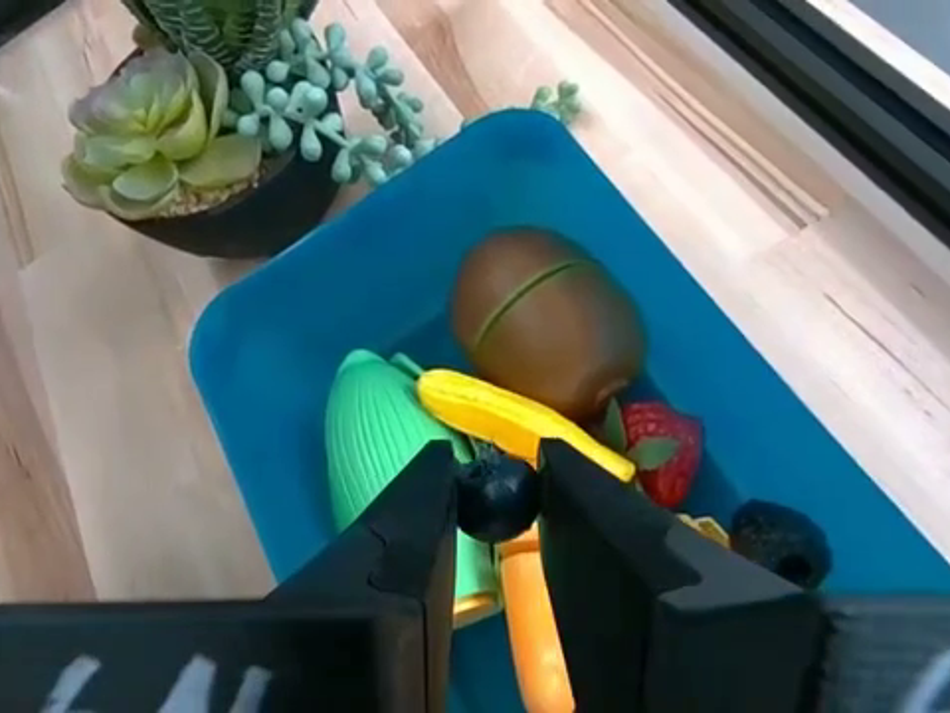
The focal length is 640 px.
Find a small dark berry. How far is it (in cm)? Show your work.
Location: (493, 498)
Edges: (498, 452), (498, 541)
Size in the image = 541 - 452 = 89 px
Real size ~ 1.4 cm
Distance = focal length * real size / size in the image = 640 * 1.4 / 89 = 10.1 cm
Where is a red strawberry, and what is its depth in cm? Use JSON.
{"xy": [662, 450], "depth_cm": 17.6}
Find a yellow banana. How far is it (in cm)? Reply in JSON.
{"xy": [513, 420], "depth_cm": 18.0}
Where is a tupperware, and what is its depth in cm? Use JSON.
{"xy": [262, 345], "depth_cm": 20.7}
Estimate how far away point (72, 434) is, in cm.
27.7
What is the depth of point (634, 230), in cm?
16.9
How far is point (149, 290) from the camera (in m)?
0.293
